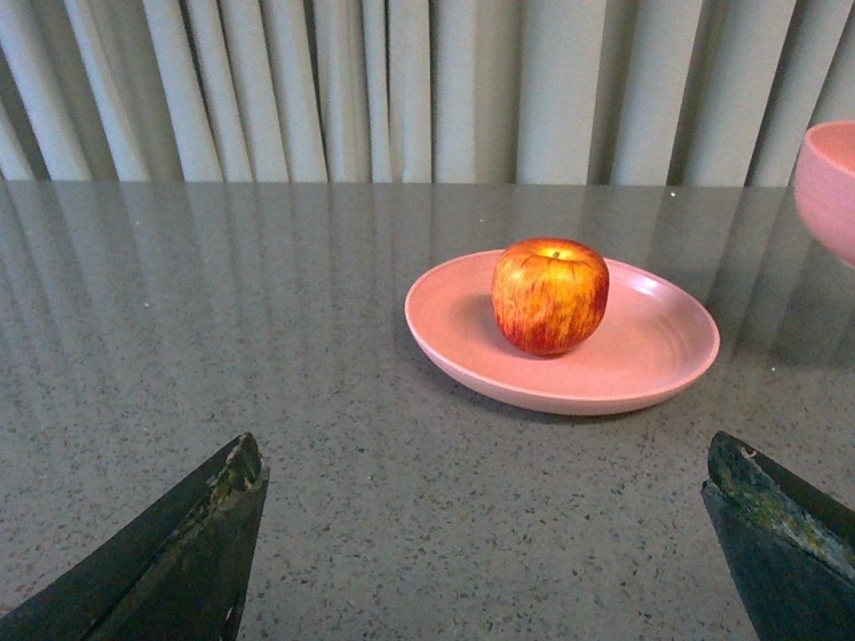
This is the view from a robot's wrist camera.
What is the projected distance from the fingertips to the plate seen at (x=655, y=341) along the approach direction?
Answer:
The plate seen at (x=655, y=341) lies ahead of the gripper tips, along the gripper axis, by 216 millimetres.
Determine the left-right offset of the plate seen at (x=655, y=341) from the fingertips.
Answer:
The horizontal offset in the image from the tool tip to the plate seen at (x=655, y=341) is 139 millimetres right.
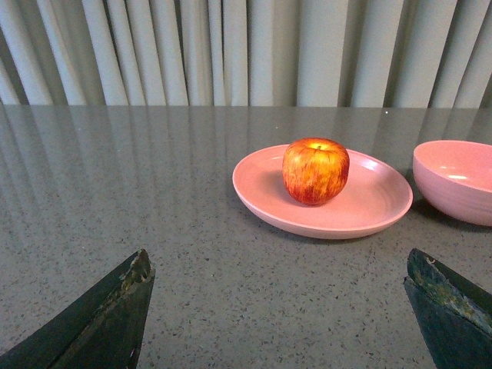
What is the projected distance from the fingertips to the round red-and-yellow streaked apple seen at (x=317, y=163) along the approach direction?
Answer:
The round red-and-yellow streaked apple seen at (x=317, y=163) lies ahead of the gripper tips, along the gripper axis, by 189 millimetres.
Determine the left-right offset of the round red-and-yellow streaked apple seen at (x=317, y=163) from the fingertips.
Answer:
The horizontal offset in the image from the tool tip to the round red-and-yellow streaked apple seen at (x=317, y=163) is 60 millimetres right.
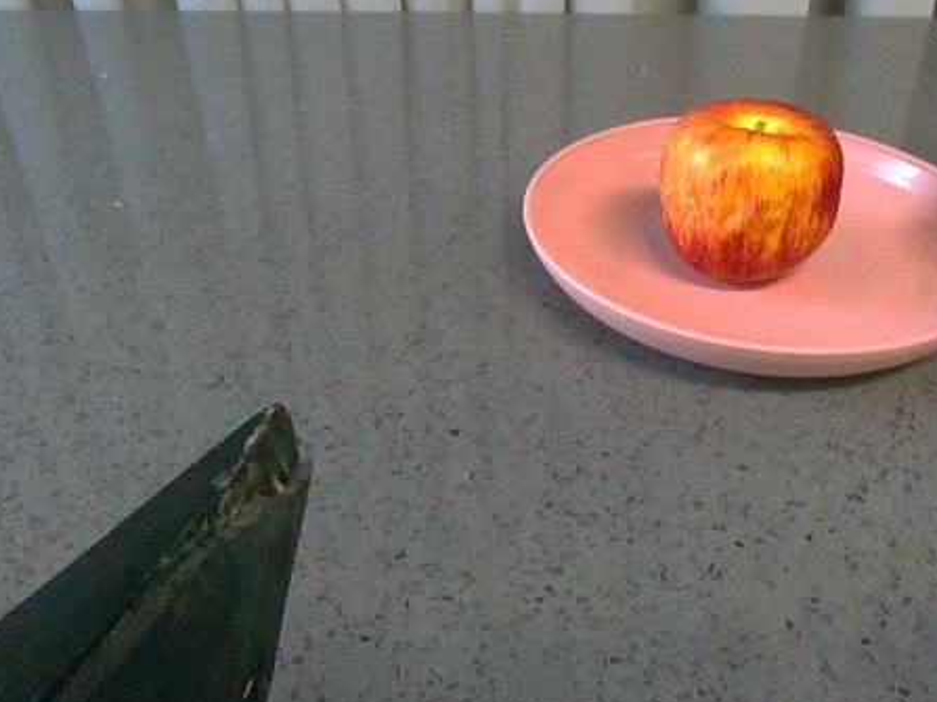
What is the projected distance from the fingertips to the round red-and-yellow streaked apple seen at (x=753, y=166) along the approach direction?
Answer:
The round red-and-yellow streaked apple seen at (x=753, y=166) lies ahead of the gripper tips, along the gripper axis, by 189 millimetres.
Determine the left-right offset of the round red-and-yellow streaked apple seen at (x=753, y=166) from the fingertips.
Answer:
The horizontal offset in the image from the tool tip to the round red-and-yellow streaked apple seen at (x=753, y=166) is 59 millimetres right.
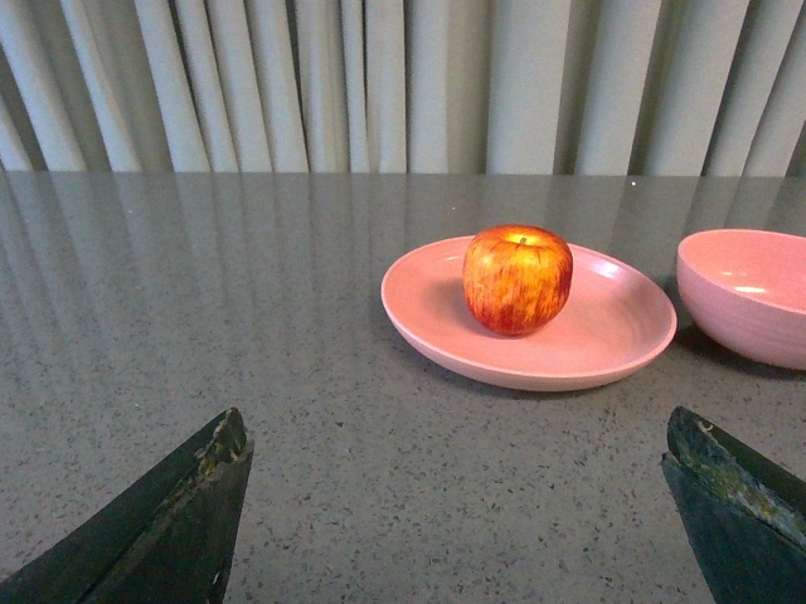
What is the projected distance from the fingertips to the bowl seen at (x=739, y=276) along the approach direction?
Answer:
The bowl seen at (x=739, y=276) lies ahead of the gripper tips, along the gripper axis, by 259 millimetres.
Determine the left-right offset of the bowl seen at (x=739, y=276) from the fingertips.
Answer:
The horizontal offset in the image from the tool tip to the bowl seen at (x=739, y=276) is 245 millimetres right.
